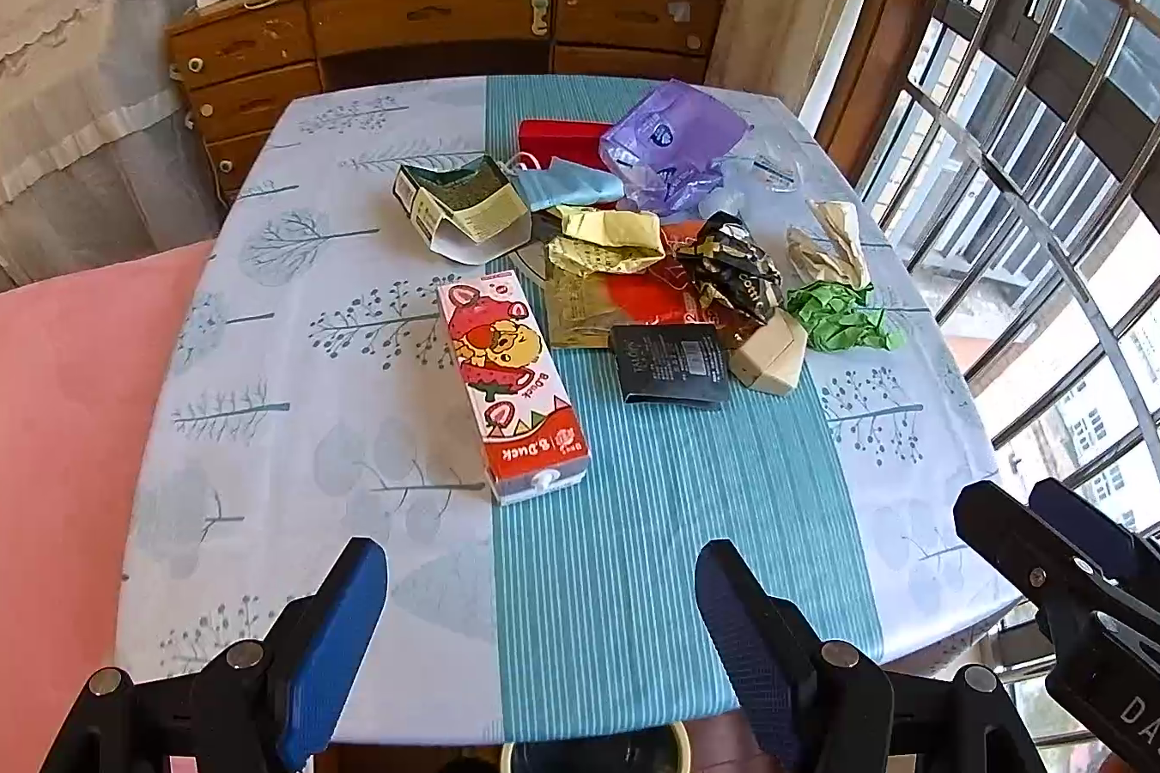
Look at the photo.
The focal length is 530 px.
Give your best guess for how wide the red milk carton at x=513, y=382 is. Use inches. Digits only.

2.1

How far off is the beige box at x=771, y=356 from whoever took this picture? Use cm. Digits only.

32.8

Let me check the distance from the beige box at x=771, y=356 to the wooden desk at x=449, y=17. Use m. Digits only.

0.971

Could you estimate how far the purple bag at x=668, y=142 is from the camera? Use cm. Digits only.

40.2

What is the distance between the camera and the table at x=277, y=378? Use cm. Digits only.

33.3

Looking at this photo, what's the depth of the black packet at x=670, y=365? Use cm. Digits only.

32.5

